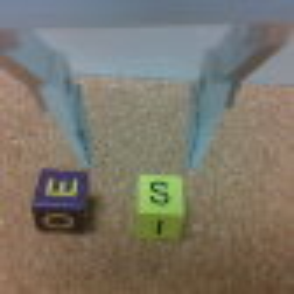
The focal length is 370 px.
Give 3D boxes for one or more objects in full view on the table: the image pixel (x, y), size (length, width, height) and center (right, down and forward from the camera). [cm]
1. purple letter cube: [61, 197], [3.7, 3.5, 3.5], [-6.2, 4.2, 27.8] cm
2. lime green letter cube: [159, 197], [3.6, 3.5, 3.5], [0.9, 4.7, 28.2] cm

